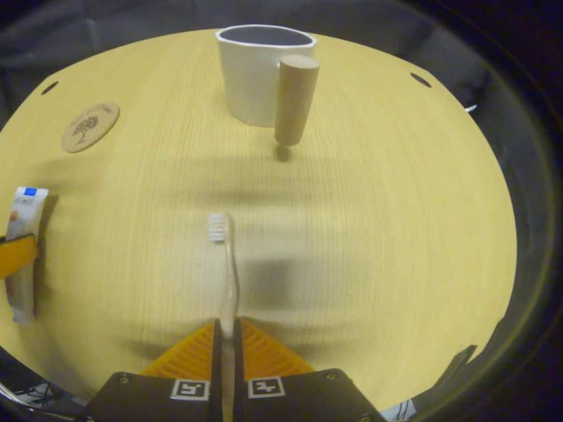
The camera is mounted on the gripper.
The scene depth at point (190, 156) is 17.2 cm.
The distance from the camera to point (76, 330) comes out to 10.0 cm.
The range from the camera to point (347, 301) is 15.0 cm.
Point (52, 273) has a depth from the camera of 11.2 cm.
